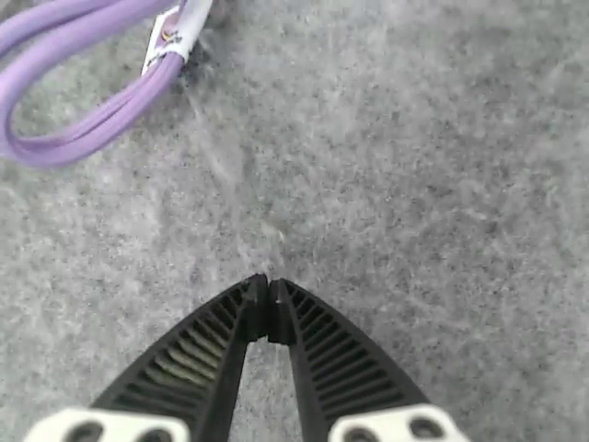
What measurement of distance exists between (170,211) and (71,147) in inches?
1.39

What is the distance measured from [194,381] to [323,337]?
0.108 ft

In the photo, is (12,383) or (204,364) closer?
(204,364)

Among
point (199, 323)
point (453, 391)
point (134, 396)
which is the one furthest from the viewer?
point (453, 391)

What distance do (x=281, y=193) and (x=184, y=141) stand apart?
39 millimetres

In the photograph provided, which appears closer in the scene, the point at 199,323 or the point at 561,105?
the point at 199,323

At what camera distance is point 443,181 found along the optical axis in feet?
0.455

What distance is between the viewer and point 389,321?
0.135 meters

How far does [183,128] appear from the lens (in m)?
0.145

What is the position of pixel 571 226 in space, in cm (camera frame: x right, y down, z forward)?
(8.7, 0.1, 13.5)

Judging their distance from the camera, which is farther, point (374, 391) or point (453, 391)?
point (453, 391)

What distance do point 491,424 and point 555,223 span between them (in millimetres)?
67

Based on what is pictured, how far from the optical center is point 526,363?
0.429 ft

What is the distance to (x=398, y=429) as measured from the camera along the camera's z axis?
0.071m

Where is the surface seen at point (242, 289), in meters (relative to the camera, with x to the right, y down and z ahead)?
(-0.017, 0.020, 0.119)

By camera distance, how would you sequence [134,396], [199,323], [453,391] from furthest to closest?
1. [453,391]
2. [199,323]
3. [134,396]

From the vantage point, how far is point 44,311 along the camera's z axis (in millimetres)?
141

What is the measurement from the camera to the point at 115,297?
5.53 inches

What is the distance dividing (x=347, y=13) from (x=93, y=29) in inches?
3.27

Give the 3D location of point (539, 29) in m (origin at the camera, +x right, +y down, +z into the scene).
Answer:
(0.081, -0.066, 0.142)

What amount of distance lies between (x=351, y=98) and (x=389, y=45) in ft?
0.075

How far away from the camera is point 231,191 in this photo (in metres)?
0.142

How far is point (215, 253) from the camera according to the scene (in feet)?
0.460
